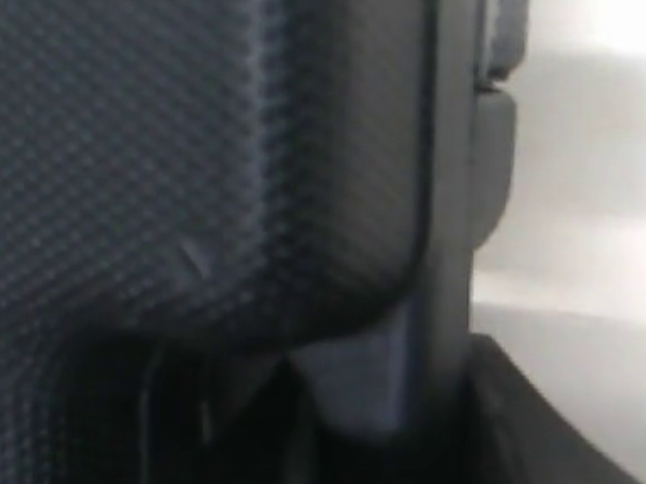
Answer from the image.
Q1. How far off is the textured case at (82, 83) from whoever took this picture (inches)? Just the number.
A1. 3.1

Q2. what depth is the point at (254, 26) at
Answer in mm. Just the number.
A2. 70

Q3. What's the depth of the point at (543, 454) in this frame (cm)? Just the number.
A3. 8.1

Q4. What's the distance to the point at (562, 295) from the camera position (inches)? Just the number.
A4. 5.8

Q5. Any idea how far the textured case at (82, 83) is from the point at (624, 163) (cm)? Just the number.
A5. 9.6

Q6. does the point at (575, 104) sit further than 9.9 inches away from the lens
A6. no

